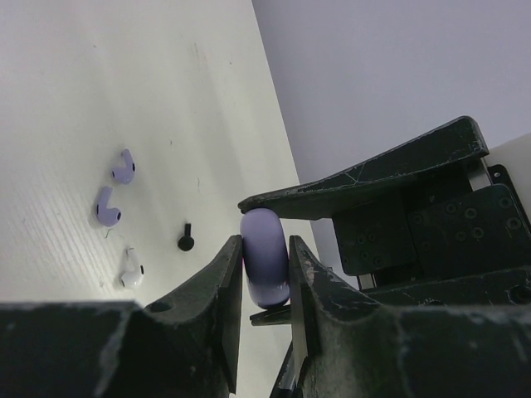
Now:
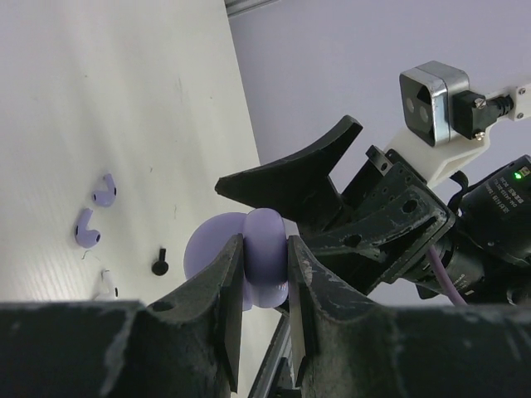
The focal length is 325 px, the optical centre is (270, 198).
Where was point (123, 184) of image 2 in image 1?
[141, 159]
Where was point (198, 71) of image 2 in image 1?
[215, 35]
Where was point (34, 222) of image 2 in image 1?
[53, 203]
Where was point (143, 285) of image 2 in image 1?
[169, 262]
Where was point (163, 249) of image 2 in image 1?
[188, 224]
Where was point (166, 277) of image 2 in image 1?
[192, 252]
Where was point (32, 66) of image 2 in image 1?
[36, 38]
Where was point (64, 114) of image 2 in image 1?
[74, 88]
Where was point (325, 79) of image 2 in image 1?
[353, 34]
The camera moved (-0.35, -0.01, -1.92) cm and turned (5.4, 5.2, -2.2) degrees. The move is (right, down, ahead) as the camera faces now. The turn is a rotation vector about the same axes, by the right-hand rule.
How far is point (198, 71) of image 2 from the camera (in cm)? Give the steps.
Match in image 1: (215, 35)
Lens distortion: small
With the camera's turn undone = (215, 35) rotated by (-5.4, -5.2, 2.2) degrees = (193, 67)
Parallax in x = 193 - 198 = -5 px, too small to triangulate
Depth ~ 49.9 cm
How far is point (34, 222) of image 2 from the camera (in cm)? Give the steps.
Match in image 1: (53, 203)
Lens distortion: small
With the camera's turn undone = (53, 203) rotated by (-5.4, -5.2, 2.2) degrees = (6, 226)
Parallax in x = 6 - 34 = -28 px
Pixels from centre = 6 - 270 = -264 px
Depth = (focal length * move right - pixels from centre * move ahead) / parallax = (325 * (-0.35) - (-264) * (-1.92)) / (-28) = (-113.75 - 506.88) / (-28) = -620.63 / (-28) = 22.2 cm
